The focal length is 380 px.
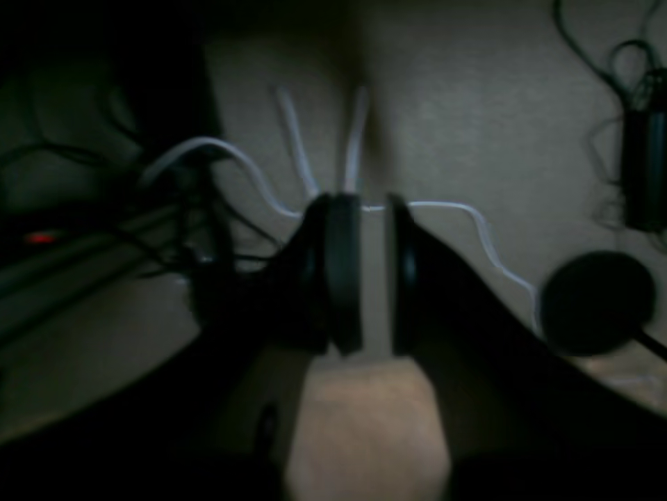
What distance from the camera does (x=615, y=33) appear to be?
201 mm

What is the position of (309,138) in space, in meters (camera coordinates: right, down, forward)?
(-0.013, -0.065, 0.223)

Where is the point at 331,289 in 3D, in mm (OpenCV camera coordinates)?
(0, 10, 95)

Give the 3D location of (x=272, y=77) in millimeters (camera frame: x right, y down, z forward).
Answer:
(-33, -95, 215)

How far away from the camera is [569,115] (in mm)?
214

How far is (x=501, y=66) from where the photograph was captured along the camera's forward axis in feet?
0.683

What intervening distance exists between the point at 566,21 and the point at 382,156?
0.127 meters

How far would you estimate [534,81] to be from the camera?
0.210 m

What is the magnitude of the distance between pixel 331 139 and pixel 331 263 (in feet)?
0.475

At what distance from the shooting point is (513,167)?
0.224m

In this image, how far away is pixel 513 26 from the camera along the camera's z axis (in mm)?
202

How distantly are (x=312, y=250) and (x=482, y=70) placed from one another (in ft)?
0.579

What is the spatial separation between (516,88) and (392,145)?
0.078 meters

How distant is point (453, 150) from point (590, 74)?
9.0 centimetres

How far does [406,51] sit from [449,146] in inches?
2.28

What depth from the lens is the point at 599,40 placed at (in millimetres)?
202

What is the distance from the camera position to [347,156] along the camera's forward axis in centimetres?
22.5

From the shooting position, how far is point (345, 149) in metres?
0.224
